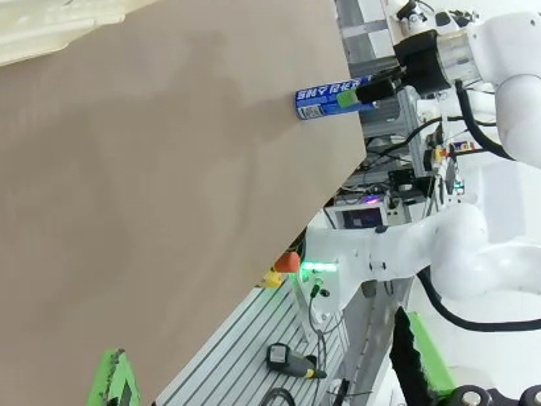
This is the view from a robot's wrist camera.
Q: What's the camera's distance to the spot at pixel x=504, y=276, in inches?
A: The spot at pixel x=504, y=276 sits about 32.1 inches away.
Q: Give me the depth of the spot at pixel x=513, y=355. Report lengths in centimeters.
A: The spot at pixel x=513, y=355 sits about 302.9 centimeters away.
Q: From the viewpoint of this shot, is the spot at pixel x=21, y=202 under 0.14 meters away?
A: No
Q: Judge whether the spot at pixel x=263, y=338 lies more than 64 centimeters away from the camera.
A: Yes
